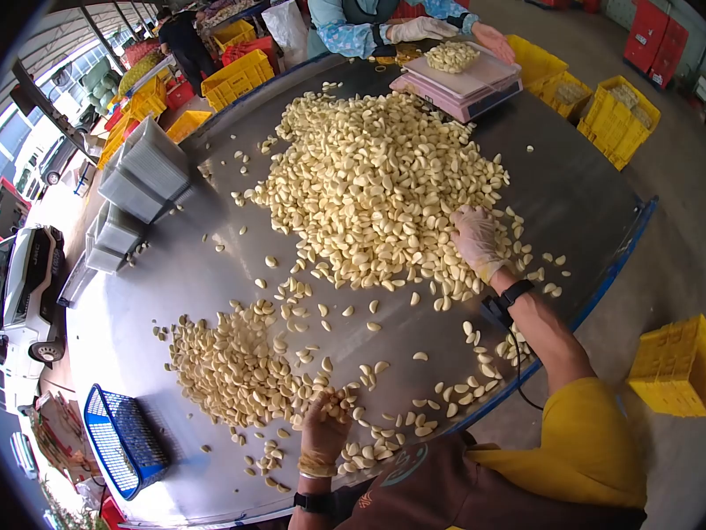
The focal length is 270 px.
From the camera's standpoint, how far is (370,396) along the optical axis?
1.617 ft

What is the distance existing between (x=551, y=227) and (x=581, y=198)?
20.0 cm

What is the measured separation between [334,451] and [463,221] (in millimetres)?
477

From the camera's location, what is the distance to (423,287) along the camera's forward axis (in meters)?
0.547

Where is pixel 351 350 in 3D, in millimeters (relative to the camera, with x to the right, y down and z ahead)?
(-5, 175, 536)

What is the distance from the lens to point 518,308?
14.71 inches

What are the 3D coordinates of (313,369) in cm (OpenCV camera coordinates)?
(-8.4, 21.5, 52.8)

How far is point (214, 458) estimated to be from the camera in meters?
0.498

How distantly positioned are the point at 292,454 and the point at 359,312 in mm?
358

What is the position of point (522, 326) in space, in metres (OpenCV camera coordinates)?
(0.269, 0.099, 0.364)

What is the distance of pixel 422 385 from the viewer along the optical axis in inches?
18.76

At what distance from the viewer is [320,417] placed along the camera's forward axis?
1.332 ft

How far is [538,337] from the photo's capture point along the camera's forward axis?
329mm

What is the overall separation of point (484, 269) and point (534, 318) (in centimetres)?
12.3

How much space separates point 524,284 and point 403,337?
0.826 ft

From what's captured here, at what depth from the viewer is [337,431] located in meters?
0.411

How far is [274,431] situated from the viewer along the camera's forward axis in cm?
49.9
